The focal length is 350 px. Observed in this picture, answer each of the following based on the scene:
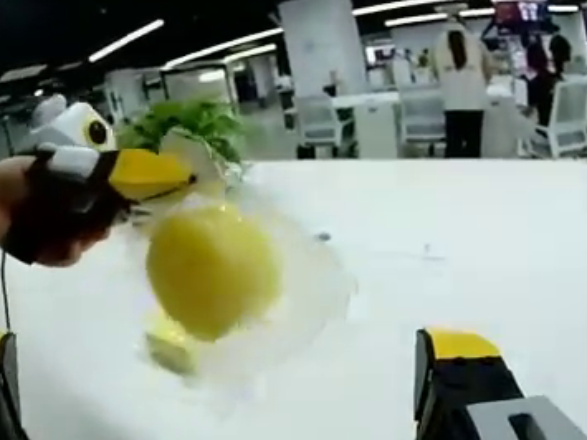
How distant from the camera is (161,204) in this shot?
0.200 m

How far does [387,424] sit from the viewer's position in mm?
292

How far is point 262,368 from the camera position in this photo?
0.393 meters

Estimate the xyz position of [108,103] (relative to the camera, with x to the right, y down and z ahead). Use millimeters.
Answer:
(-2884, -1841, 4750)

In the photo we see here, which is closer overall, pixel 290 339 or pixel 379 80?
pixel 290 339

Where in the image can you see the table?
(511, 273)

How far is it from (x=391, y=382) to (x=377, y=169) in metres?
0.821

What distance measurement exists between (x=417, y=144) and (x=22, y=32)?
496.3 cm

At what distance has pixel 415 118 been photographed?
3.035 meters

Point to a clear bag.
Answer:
(237, 286)

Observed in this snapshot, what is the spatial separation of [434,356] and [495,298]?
41.6cm

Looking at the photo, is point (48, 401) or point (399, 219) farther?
point (399, 219)

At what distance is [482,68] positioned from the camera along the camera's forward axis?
226.1 centimetres

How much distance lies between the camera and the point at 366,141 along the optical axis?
326.8 centimetres

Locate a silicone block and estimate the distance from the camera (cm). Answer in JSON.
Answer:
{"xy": [212, 267], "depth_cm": 16.6}

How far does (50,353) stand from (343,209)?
0.672 metres

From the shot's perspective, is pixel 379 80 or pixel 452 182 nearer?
pixel 452 182

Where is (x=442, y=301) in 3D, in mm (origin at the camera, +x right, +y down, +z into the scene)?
(211, 115, 450)

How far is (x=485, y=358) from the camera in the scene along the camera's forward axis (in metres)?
0.090

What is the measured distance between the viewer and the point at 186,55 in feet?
16.559
